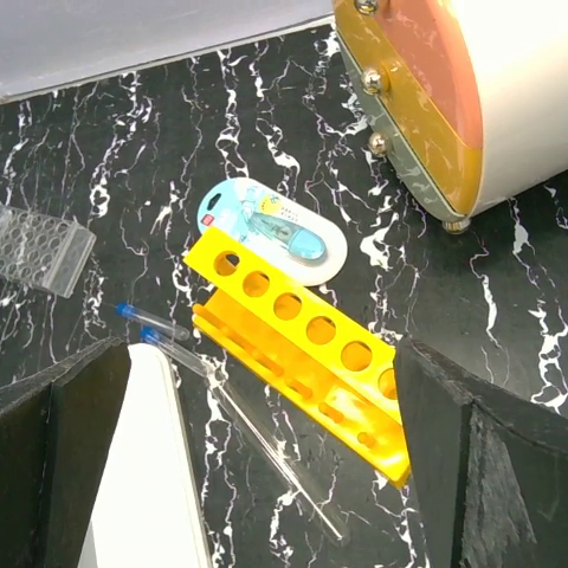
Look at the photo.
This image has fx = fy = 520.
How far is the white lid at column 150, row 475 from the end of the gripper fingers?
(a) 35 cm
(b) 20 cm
(a)
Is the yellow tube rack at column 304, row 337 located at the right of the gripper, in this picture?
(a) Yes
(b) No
(a)
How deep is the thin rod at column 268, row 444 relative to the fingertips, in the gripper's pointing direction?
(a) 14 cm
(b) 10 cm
(b)
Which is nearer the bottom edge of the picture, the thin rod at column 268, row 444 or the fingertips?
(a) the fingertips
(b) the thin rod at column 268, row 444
(b)
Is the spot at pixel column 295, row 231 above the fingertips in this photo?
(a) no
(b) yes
(b)
